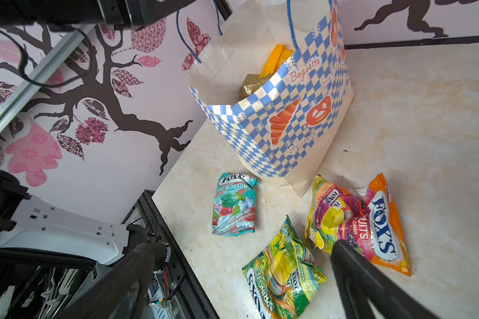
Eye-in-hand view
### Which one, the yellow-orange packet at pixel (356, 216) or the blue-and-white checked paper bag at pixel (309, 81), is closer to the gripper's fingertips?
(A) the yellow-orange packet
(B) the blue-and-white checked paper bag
B

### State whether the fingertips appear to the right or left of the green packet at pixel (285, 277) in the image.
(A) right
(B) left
B

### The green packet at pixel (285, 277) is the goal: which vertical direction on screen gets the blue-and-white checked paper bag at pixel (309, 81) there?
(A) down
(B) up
A

